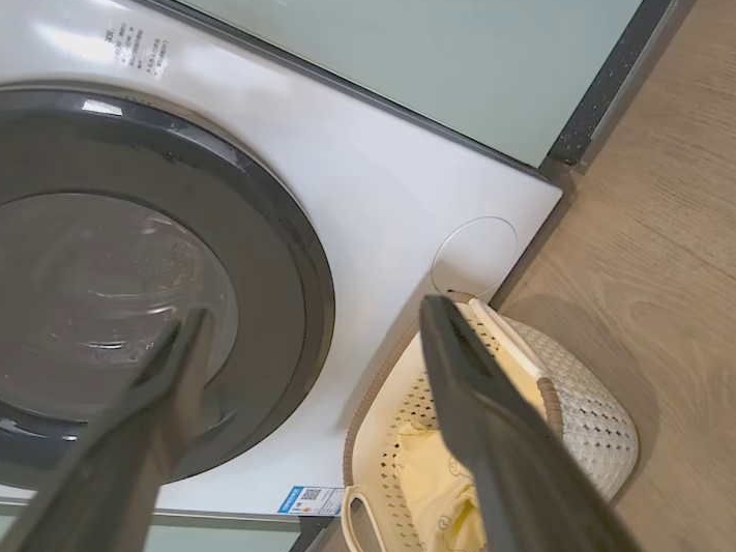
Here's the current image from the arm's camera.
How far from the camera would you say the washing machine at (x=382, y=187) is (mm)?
517 mm or so.
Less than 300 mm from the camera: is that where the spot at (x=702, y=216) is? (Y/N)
N
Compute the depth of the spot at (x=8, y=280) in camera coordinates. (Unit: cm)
Roughly 45.2 cm from the viewpoint.
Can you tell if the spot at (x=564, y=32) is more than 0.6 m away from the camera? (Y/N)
N
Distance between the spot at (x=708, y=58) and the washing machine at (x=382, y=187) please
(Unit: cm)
Just about 35.8 cm.
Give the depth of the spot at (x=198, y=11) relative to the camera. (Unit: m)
That's 0.377 m.
